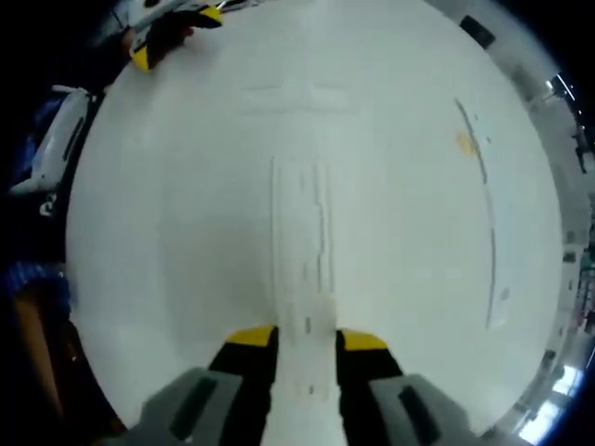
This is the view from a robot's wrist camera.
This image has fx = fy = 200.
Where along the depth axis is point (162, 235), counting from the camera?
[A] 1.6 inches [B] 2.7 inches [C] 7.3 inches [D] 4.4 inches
[D] 4.4 inches
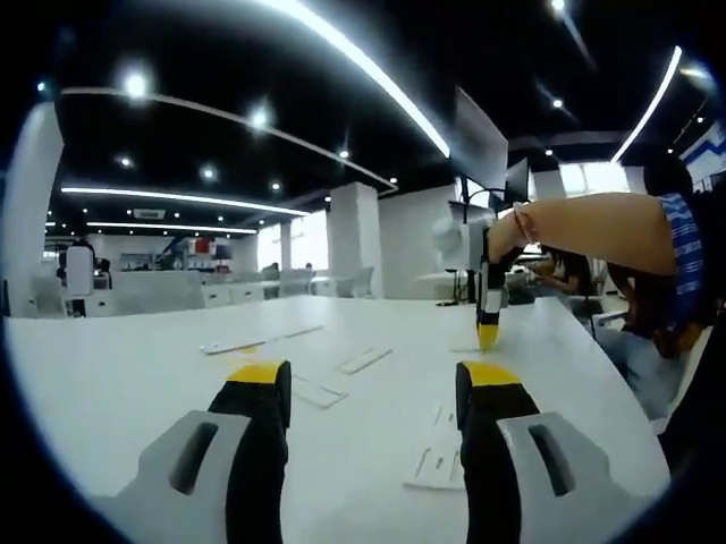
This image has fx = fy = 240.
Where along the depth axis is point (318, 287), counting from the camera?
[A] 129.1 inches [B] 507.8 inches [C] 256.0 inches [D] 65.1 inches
[A] 129.1 inches
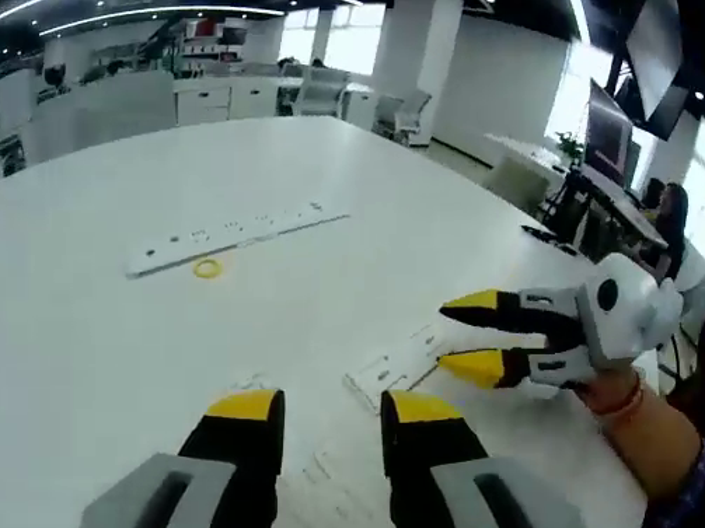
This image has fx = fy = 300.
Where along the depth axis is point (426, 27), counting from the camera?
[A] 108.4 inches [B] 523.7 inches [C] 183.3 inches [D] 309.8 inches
[A] 108.4 inches
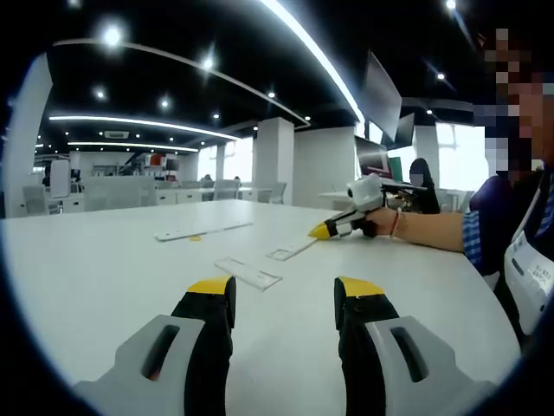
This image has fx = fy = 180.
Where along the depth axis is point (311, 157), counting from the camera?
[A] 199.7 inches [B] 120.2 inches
[A] 199.7 inches
